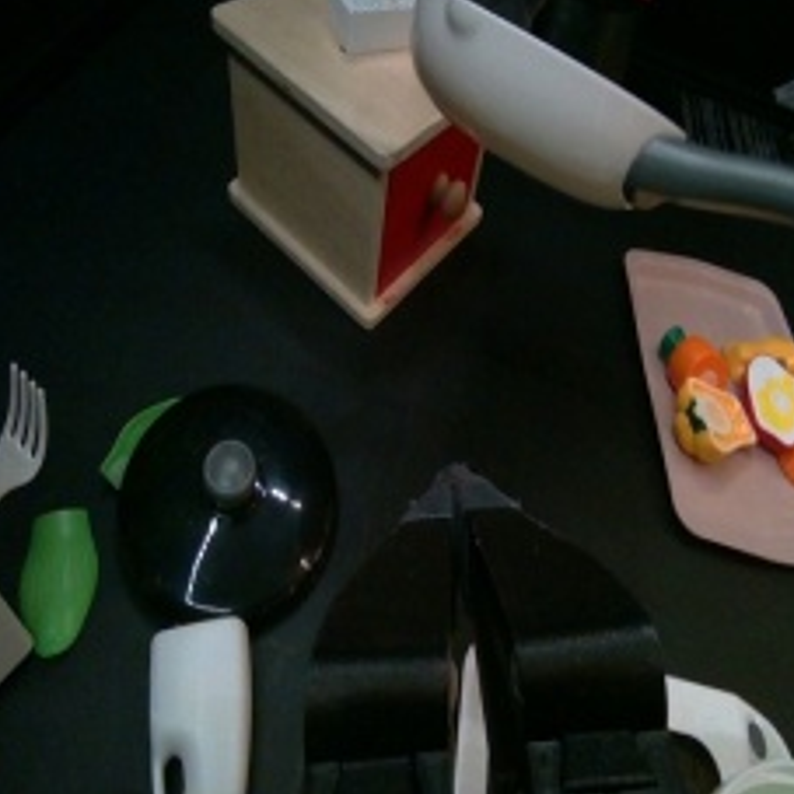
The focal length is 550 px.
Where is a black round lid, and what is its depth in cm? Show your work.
Pixel: (229, 501)
Edge pixels: (120, 501), (334, 501)
Size in pixels = 334 - 120 = 214 px
Actual size ~ 11.1 cm
Distance from the camera = focal length * actual size / size in pixels = 550 * 11.1 / 214 = 28.5 cm
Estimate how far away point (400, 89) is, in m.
0.35
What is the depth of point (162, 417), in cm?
30.9
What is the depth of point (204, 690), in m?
0.24
